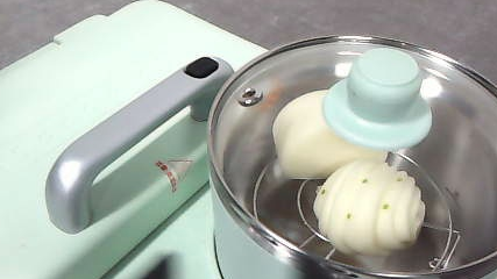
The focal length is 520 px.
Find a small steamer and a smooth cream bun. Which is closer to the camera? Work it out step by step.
Small steamer: pixel (375, 250), depth ≈ 25.5 cm
Smooth cream bun: pixel (307, 130), depth ≈ 28.7 cm
Compare the depths: 25.5 < 28.7
Answer: small steamer
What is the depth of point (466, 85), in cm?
28.0
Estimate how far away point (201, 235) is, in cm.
31.9
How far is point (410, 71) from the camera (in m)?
0.223
